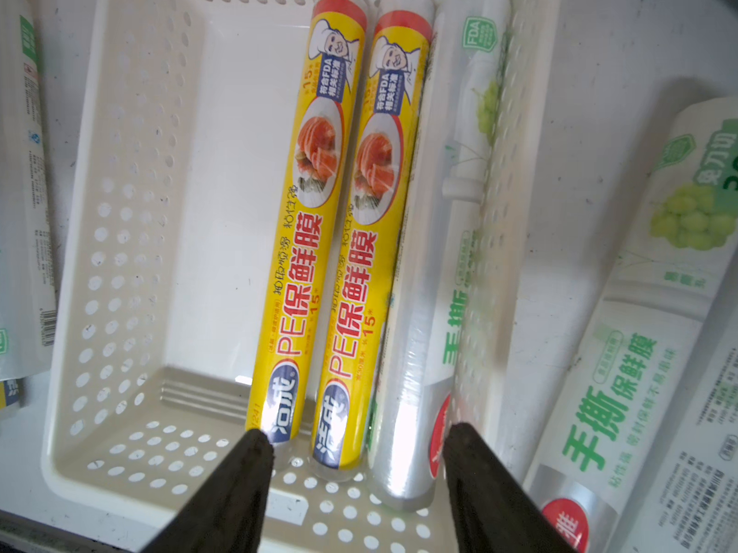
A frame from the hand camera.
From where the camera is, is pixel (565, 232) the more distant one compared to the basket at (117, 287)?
Yes
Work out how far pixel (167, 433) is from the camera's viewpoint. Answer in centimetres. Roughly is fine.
22 centimetres
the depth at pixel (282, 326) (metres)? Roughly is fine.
0.21 metres
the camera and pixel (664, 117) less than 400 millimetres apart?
Yes
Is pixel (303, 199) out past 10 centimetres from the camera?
Yes
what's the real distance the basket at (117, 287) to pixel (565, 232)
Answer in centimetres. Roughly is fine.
32 centimetres
